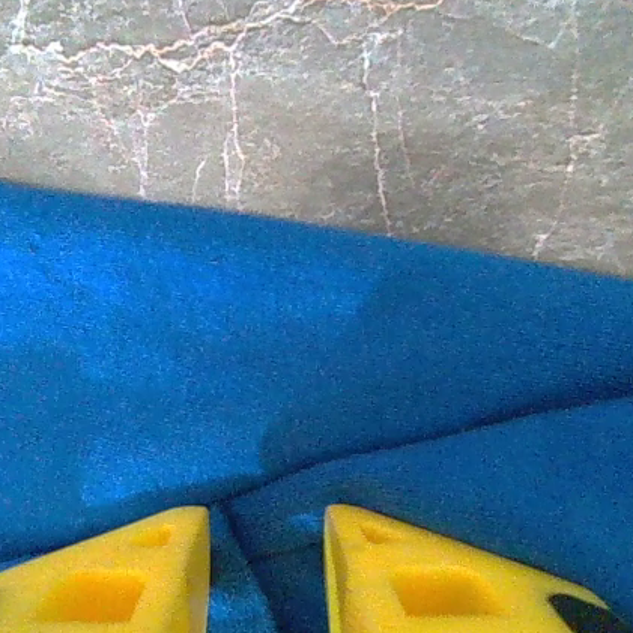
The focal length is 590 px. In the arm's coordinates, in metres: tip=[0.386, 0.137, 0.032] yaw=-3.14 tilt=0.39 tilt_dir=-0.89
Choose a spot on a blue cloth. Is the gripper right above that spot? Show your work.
Blue cloth: pixel (23, 370)
Where the gripper would land: (267, 531)
Gap right in the picture ≈ -0.045 m
Gap up in the picture ≈ 0.024 m
Picture right, in the arm's axes = (cos(yaw), sin(yaw)) = (cos(-3.14), sin(-3.14)) = (-1.000, -0.002)
Picture up, in the arm's axes = (-sin(yaw), cos(yaw)) = (0.002, -1.000)
Move = gap right × picture right + gap up × picture up = -0.045 × (-1.000, -0.002) + 0.024 × (0.002, -1.000) = (0.045, -0.024) m
Target = tip + move = (0.386, 0.137) + (0.045, -0.024) = (0.431, 0.113) m
Length of the move = √(0.045² + (-0.024)²) = 0.051 m
Lined up (within 0.02 m)? 0.051 ≥ 0.02, so no
